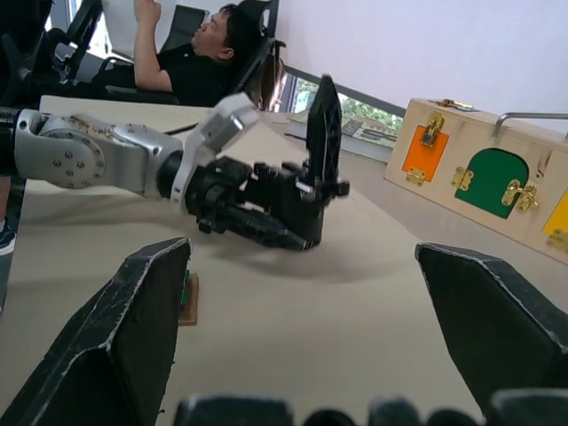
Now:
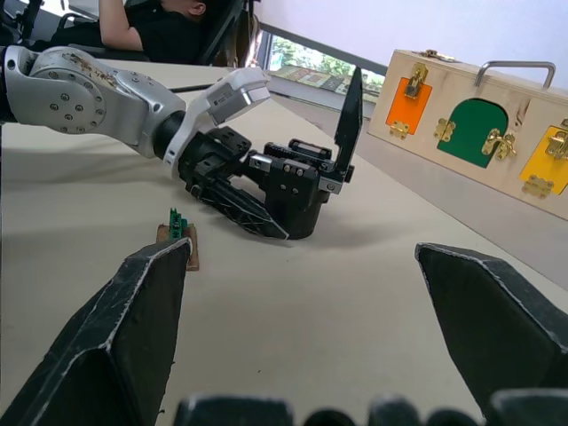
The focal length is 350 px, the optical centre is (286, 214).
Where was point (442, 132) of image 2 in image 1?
[460, 181]
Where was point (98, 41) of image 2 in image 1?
[132, 83]
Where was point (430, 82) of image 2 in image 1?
[447, 131]
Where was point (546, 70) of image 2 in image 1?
[566, 122]
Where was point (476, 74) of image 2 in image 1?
[493, 124]
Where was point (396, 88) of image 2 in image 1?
[412, 135]
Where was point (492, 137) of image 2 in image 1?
[512, 187]
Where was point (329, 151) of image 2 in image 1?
moved
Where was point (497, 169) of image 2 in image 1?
[518, 221]
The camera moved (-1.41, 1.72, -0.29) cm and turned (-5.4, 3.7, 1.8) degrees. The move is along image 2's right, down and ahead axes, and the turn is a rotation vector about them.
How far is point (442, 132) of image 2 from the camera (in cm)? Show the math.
Match in image 1: (460, 181)
Lens distortion: small
Without the rotation = (460, 181) rotated by (5.4, -3.7, -1.8) degrees = (433, 144)
Parallax in y = 144 - 132 = 12 px
Pixels from centre = 144 - 214 = -70 px
Depth = (focal length × move down - pixels from centre × move ahead) / parallax = (350 × 1.72 - (-70) × (-0.29)) / 12 = (602 - 20.3) / 12 = 581.7 / 12 = 48.5 cm
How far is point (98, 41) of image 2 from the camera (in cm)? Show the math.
Match in image 1: (132, 83)
Lens distortion: small
Without the rotation = (132, 83) rotated by (5.4, -3.7, -1.8) degrees = (92, 45)
Parallax in x = 92 - 98 = -6 px, too small to triangulate
Estimated depth ≈ 111.5 cm
